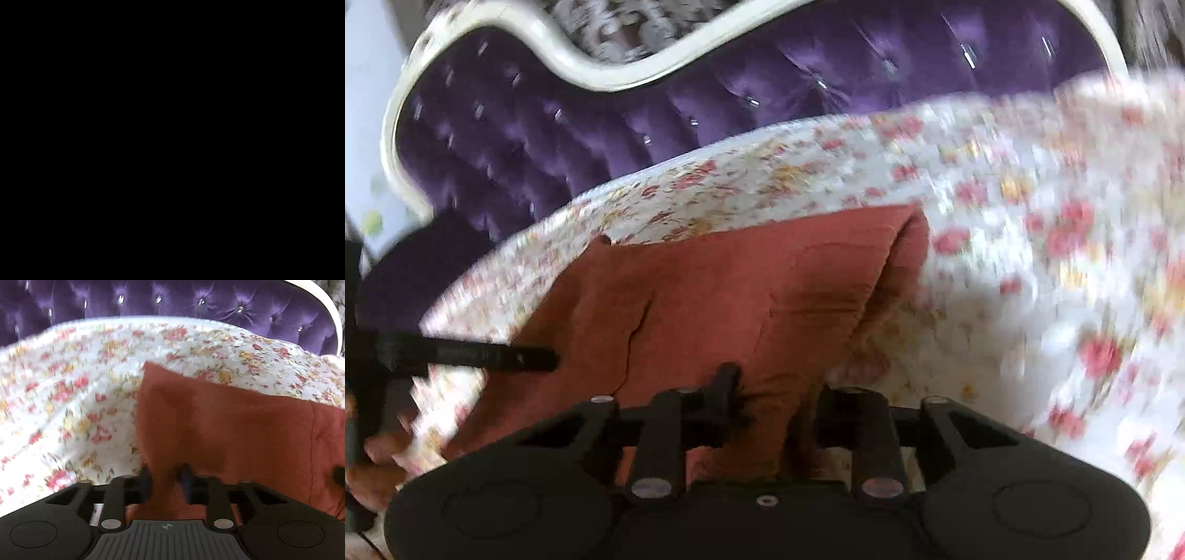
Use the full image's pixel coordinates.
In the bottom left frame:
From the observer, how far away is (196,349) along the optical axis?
0.272 meters

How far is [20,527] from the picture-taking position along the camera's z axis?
4.4 cm

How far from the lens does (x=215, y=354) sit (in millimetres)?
268

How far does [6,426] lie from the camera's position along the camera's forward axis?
147 mm

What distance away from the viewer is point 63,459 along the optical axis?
0.450ft

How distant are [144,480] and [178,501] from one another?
0.037 meters

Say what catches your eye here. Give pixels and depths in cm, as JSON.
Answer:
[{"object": "flowered bedspread", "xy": [53, 407], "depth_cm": 17.1}, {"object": "rust-red pants", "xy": [232, 426], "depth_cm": 15.6}, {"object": "purple buttoned headboard", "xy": [142, 297], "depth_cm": 37.2}]

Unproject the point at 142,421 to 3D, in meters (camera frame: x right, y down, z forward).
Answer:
(-0.025, 0.001, 0.154)

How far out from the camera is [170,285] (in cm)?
35.1

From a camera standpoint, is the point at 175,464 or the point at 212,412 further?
the point at 212,412

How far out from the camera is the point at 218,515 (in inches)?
2.56

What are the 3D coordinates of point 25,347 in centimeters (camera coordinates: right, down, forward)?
(-27.8, -14.1, 26.1)

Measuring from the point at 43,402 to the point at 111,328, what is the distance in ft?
0.647

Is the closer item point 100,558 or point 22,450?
point 100,558

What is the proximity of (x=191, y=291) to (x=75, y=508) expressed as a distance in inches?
17.53

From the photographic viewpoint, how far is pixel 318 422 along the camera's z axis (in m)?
0.155

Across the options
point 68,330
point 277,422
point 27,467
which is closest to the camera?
point 27,467

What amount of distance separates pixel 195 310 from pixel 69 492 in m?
0.432
